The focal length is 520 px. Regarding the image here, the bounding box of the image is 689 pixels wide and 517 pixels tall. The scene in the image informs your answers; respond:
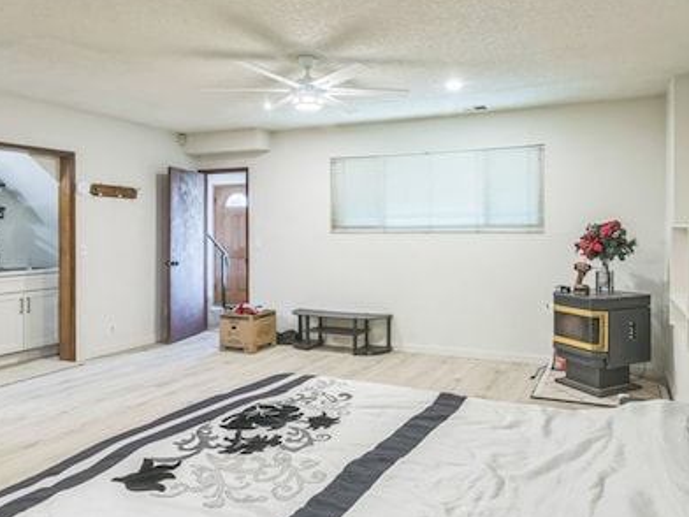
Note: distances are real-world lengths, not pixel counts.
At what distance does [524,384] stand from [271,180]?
397cm

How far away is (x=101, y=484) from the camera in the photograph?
1.72m

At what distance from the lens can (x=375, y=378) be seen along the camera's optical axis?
4801 millimetres

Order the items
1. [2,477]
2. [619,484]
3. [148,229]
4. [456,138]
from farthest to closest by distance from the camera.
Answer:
[148,229] > [456,138] > [2,477] > [619,484]

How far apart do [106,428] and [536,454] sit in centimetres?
309

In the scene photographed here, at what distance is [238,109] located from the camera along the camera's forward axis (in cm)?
546

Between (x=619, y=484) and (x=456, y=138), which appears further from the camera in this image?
(x=456, y=138)

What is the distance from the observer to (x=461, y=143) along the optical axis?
17.9 feet

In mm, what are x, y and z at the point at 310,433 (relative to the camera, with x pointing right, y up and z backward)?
(-120, -672, -2077)

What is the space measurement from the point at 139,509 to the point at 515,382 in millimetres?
3647

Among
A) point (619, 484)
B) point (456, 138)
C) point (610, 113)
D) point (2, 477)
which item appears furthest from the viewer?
point (456, 138)

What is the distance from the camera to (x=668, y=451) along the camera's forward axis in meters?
1.55

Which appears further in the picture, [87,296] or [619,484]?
[87,296]

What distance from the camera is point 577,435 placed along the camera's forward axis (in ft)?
6.10

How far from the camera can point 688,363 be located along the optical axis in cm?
332

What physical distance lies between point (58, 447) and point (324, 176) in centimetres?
386

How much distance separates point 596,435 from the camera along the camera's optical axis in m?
1.82

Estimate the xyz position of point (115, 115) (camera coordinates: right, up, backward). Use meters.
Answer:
(-2.44, 1.56, -5.96)

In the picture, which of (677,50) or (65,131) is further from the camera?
(65,131)

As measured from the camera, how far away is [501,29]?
2985 mm

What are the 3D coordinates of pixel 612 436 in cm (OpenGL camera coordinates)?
(96, -64, -179)

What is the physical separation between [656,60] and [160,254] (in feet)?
18.8

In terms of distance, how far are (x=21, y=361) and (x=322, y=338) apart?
3.08 metres
